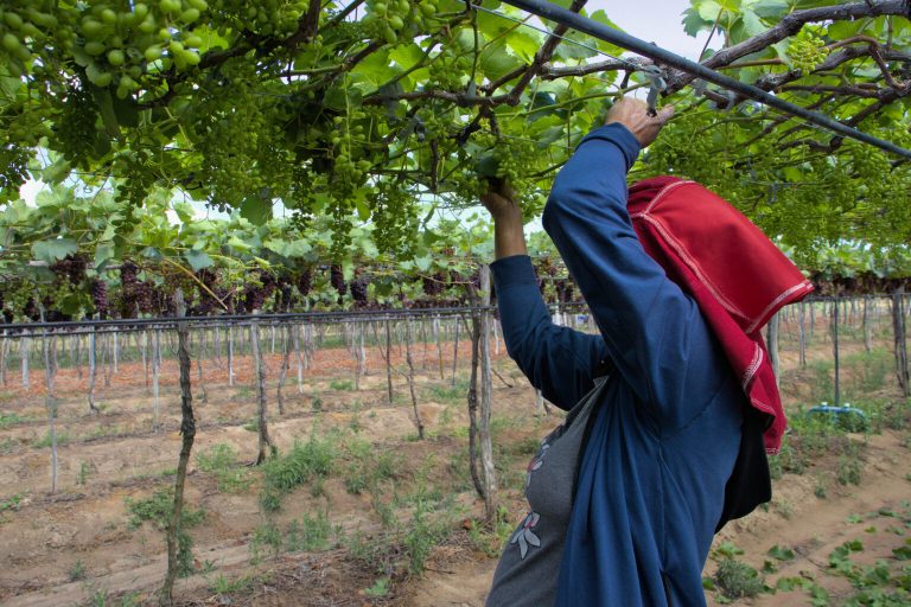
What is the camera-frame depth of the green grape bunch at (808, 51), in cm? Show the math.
Edges: (792, 66), (822, 36)
Physical span across the view ≈ 13.6 cm
Span in pixels = sqrt((822 - 792)^2 + (66 - 36)^2) = 42 px
Focal length ≈ 660 px
Distance = focal length * physical span / span in pixels = 660 * 13.6 / 42 = 213.7 cm
